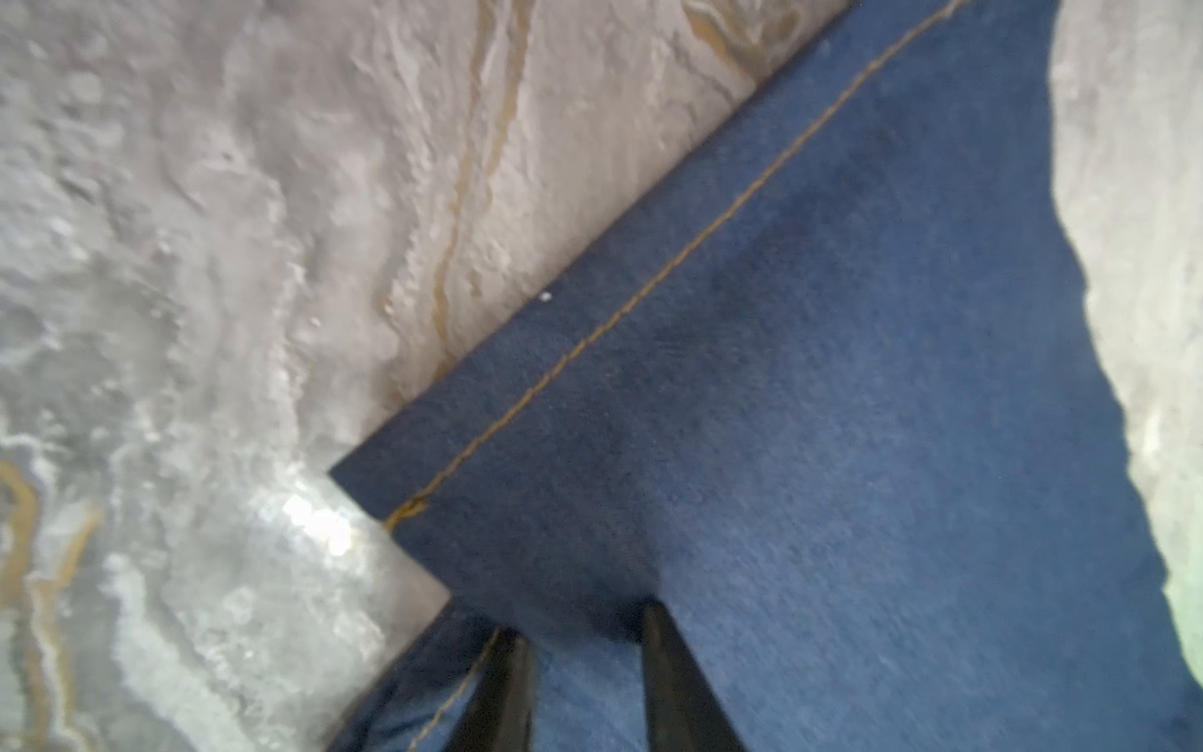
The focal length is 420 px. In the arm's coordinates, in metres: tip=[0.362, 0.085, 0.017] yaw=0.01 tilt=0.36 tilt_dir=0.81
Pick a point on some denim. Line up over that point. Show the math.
Denim: at (824, 455)
Spot straight below the gripper: (584, 632)
Offset right in the picture ≈ 0.056 m
Offset up in the picture ≈ 0.034 m
Picture right, in the arm's axes = (cos(yaw), sin(yaw)) = (cos(0.01), sin(0.01)) = (1.000, 0.010)
Picture up, in the arm's axes = (-sin(yaw), cos(yaw)) = (-0.010, 1.000)
Move = offset right × picture right + offset up × picture up = 0.056 × (1.000, 0.010) + 0.034 × (-0.010, 1.000) = (0.056, 0.035) m
Goal = tip + move = (0.362, 0.085) + (0.056, 0.035) = (0.418, 0.120) m
Length of the move = √(0.056² + 0.035²) = 0.066 m
Lined up before moving (within 0.02 m)? 0.066 ≥ 0.02, so no
